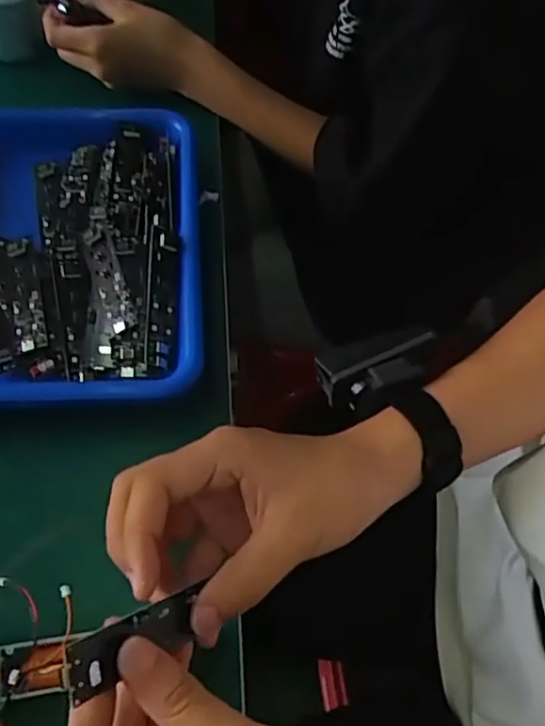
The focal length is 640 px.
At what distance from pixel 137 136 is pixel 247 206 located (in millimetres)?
179

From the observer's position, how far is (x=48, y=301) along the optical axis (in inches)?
16.99

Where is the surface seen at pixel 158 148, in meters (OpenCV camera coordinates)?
(-0.089, -0.168, 0.501)

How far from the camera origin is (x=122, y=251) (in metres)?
0.440

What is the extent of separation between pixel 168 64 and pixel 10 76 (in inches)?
6.33

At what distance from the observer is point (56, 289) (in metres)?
0.434

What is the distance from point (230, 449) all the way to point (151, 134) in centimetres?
30.3

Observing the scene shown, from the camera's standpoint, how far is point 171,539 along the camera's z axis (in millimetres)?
322

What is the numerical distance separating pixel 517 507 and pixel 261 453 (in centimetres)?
17.4

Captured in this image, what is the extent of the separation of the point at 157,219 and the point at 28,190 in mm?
107

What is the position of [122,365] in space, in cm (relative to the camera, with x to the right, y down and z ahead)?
(-9.8, 0.2, 41.4)

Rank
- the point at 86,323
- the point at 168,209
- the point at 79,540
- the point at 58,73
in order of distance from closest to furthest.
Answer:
1. the point at 79,540
2. the point at 86,323
3. the point at 168,209
4. the point at 58,73

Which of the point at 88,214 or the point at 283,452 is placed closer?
the point at 283,452

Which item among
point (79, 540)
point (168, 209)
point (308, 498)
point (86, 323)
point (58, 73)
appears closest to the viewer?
point (308, 498)

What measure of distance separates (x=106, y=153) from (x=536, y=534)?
0.400 metres

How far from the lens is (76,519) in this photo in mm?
386

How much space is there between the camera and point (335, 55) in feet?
1.670

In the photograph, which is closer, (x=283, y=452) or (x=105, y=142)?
(x=283, y=452)

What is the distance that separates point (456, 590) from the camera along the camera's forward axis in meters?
0.491

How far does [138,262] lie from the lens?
0.438 meters

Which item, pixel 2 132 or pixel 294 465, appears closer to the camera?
pixel 294 465

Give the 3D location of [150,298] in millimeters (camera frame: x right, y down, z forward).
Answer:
(-82, -43, 428)

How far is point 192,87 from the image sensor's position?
54.8 centimetres
